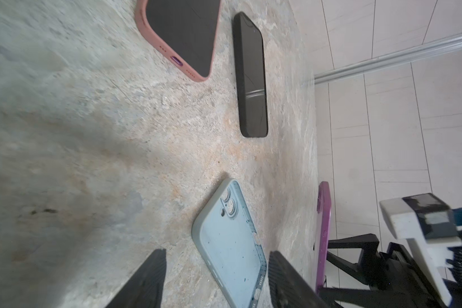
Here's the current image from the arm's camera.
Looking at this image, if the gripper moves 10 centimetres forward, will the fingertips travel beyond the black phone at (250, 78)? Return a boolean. false
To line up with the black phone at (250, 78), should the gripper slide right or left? right
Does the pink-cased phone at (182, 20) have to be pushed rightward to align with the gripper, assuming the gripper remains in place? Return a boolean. true
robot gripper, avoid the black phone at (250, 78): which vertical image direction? down
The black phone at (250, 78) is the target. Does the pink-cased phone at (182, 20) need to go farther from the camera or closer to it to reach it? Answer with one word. farther
